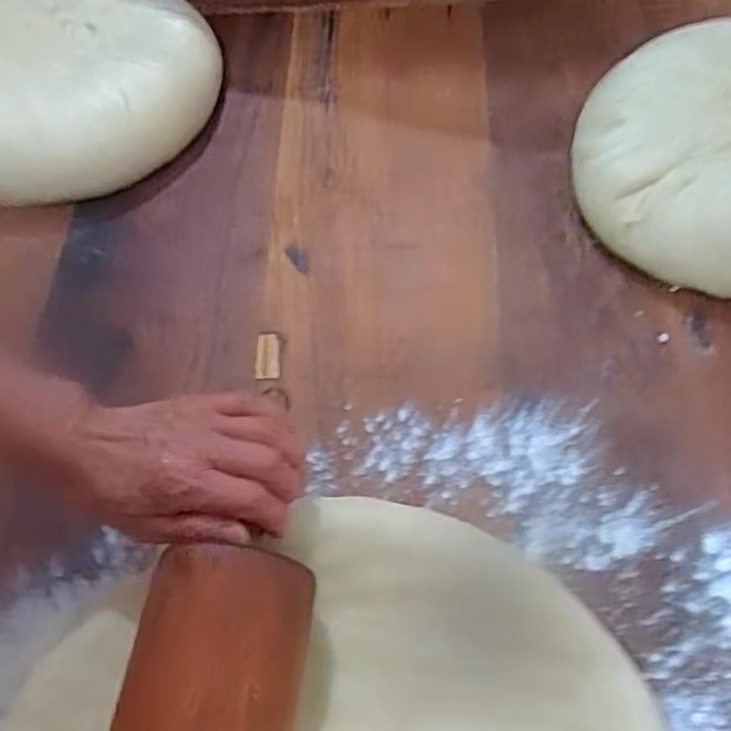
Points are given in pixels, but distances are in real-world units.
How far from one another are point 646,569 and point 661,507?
4.1 centimetres

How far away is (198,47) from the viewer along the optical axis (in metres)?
0.606

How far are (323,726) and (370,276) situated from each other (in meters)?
0.304

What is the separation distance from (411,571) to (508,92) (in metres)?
0.424

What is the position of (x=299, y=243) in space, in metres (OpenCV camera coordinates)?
(-0.048, -0.090, 0.538)

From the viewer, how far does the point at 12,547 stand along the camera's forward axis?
43.0 cm

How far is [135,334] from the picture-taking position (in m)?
0.511

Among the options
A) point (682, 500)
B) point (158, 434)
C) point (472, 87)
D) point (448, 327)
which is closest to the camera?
point (158, 434)

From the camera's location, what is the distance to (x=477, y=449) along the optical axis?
1.402 feet

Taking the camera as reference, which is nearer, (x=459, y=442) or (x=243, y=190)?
(x=459, y=442)

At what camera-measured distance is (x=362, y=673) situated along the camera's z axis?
34.5 centimetres

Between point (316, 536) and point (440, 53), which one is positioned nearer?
point (316, 536)

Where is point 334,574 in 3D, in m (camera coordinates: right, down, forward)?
(-0.016, 0.113, 0.366)

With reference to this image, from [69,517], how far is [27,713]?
11.5 centimetres

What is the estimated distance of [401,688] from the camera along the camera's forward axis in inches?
13.39

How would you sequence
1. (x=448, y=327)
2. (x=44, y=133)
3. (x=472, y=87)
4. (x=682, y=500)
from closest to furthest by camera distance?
(x=682, y=500) → (x=448, y=327) → (x=44, y=133) → (x=472, y=87)

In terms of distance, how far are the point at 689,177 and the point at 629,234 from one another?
0.052 meters

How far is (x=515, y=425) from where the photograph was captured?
0.434 m

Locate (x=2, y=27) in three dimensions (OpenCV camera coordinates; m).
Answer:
(-0.307, -0.285, 0.650)

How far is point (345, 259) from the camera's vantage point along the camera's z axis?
52.3cm

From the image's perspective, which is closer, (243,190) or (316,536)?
(316,536)

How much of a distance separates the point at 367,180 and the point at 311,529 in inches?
12.09

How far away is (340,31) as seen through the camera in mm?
665
